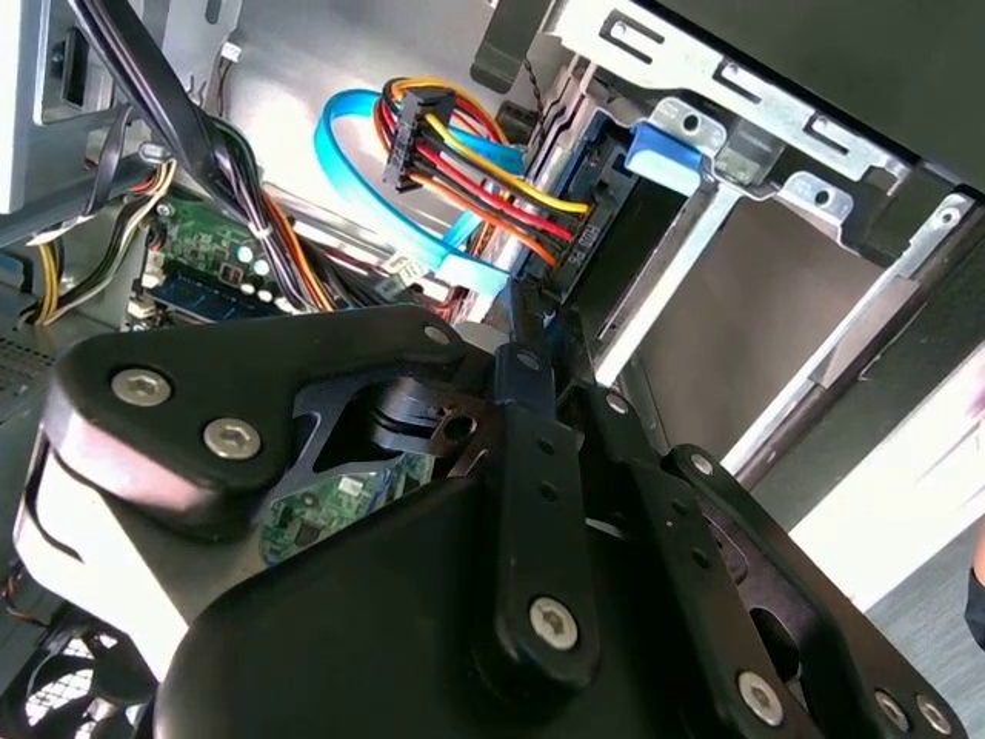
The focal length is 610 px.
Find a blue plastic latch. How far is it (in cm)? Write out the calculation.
Pixel: (657, 157)
Opposite edges: (632, 144), (699, 175)
Apparent size = √((699 − 632)² + (175 − 144)²) = 74 px
Real size ≈ 1.6 cm
Depth = focal length × real size ÷ apparent size = 610 × 1.6 ÷ 74 = 13.2 cm
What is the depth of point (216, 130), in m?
0.21
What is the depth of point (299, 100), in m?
0.28
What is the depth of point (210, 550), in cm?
6.9
